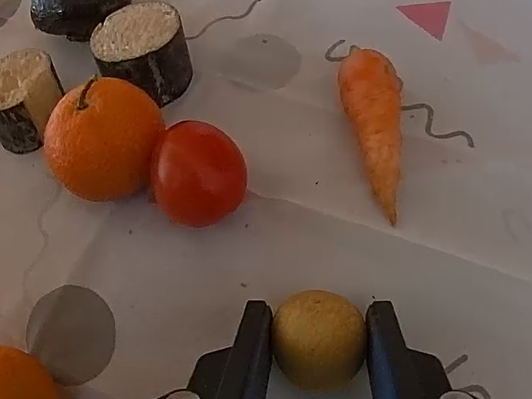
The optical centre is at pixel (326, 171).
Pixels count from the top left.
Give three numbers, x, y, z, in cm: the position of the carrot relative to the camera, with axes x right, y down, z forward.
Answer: 1.9, -2.1, 14.6
